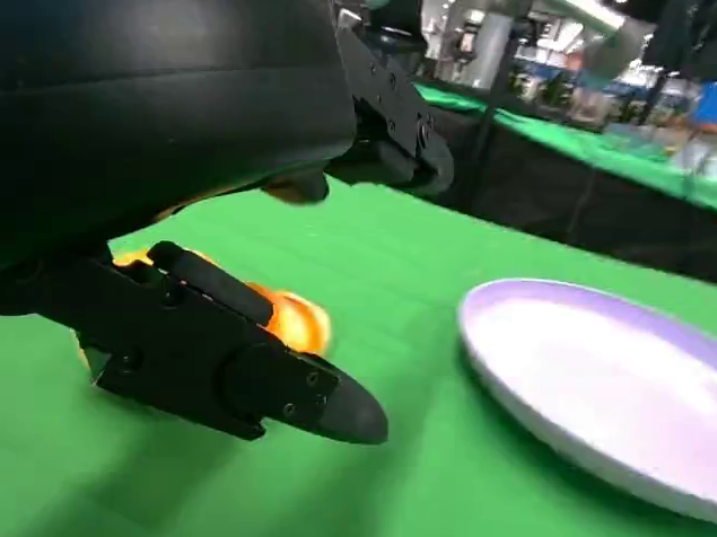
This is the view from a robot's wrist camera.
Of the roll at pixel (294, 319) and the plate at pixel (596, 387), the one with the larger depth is the plate.
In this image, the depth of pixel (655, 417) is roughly 9.9 in.
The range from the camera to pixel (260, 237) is 14.9 in.
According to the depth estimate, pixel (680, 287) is 18.9 in from the camera.
